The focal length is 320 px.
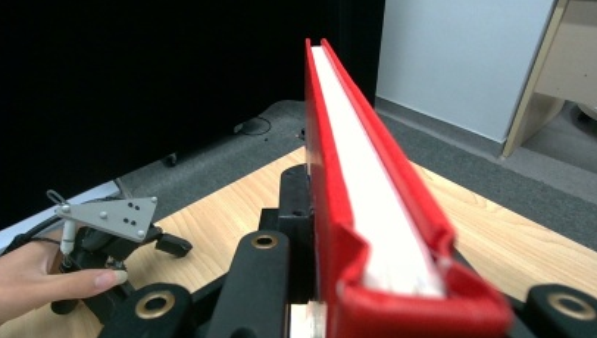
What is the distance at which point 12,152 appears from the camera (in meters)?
1.089

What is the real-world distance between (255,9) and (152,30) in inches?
18.20

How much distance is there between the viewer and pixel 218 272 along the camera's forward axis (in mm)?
388

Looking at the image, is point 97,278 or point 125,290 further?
point 125,290

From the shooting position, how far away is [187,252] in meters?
0.403

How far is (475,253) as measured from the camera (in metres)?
0.377

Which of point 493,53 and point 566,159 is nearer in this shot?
point 493,53

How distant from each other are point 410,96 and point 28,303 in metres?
1.722

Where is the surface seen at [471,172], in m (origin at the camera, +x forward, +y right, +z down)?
(1.381, 0.750, 0.016)

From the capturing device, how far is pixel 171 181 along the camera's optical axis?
1504mm

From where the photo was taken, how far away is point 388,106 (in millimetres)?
1834

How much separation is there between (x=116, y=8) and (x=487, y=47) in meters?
1.396

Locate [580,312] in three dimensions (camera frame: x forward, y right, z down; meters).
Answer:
(0.059, 0.052, 0.027)

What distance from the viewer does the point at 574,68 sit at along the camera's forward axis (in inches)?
43.95

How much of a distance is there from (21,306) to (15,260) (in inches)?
1.67

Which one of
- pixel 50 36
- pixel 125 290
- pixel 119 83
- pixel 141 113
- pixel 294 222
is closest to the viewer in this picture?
pixel 294 222

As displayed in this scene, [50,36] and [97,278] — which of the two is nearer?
[97,278]

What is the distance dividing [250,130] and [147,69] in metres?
0.683

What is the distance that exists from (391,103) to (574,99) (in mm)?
815

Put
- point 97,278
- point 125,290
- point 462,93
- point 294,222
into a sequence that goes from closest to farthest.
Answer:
point 294,222 → point 97,278 → point 125,290 → point 462,93

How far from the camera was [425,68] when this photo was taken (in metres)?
1.542

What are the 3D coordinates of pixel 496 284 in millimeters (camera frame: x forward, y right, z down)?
(344, 215, 125)

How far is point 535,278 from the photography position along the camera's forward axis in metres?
0.346
